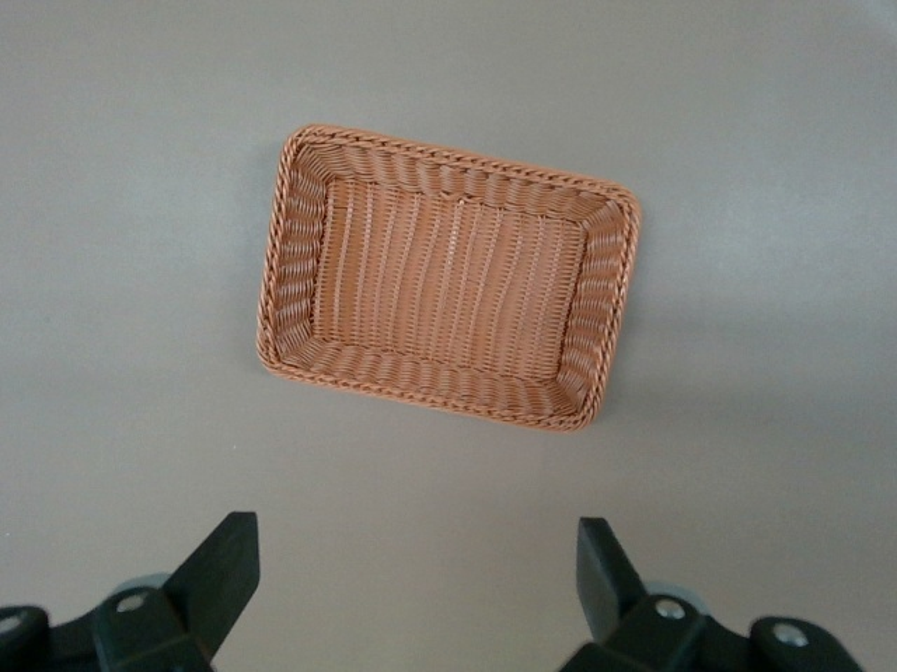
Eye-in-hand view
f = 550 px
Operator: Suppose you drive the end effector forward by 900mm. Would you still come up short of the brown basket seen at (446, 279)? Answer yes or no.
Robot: no
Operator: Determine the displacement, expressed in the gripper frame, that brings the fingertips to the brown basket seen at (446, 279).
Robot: right 3mm, up 92mm, forward 426mm
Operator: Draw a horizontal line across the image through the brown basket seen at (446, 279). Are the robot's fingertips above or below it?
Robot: below
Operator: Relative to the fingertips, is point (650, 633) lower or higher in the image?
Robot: lower
